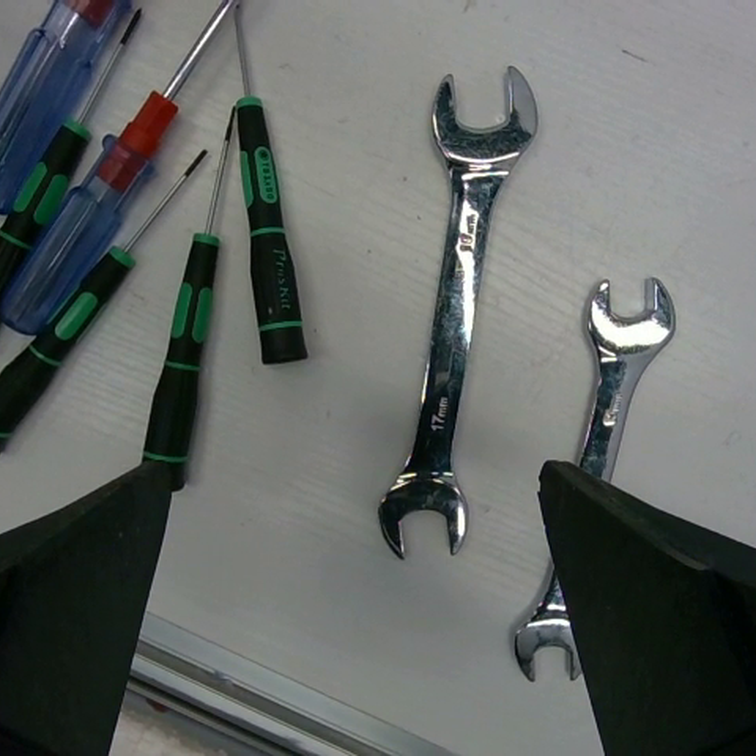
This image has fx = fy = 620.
I need the shorter wrench at pixel (611, 426) at the longer wrench at pixel (454, 315). Do I move it left or right in the picture? Format: JSON
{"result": "left"}
Moving 4 centimeters along the pointing direction, do the gripper's fingertips overshoot the shorter wrench at pixel (611, 426)? Format: JSON
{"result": false}
